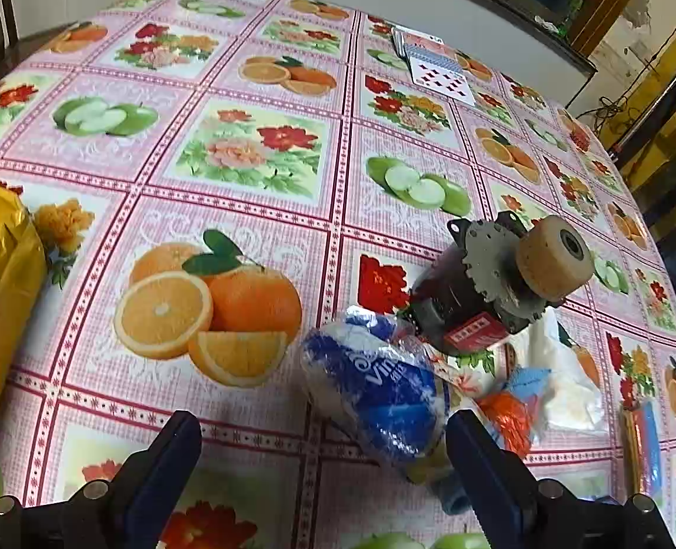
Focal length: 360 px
The actual distance between the spot at 133,279 and the spot at 425,278 is close to 15 cm.
The range from the camera to the spot at 456,310 is 17 cm.
Looking at the spot at 133,279 and the spot at 492,139, the one further back is the spot at 492,139.
The spot at 379,365 sits 15 cm from the camera.
The z-distance from the camera to the spot at 246,422 is 14 cm.
The camera sees the spot at 425,278 at a depth of 20 cm.
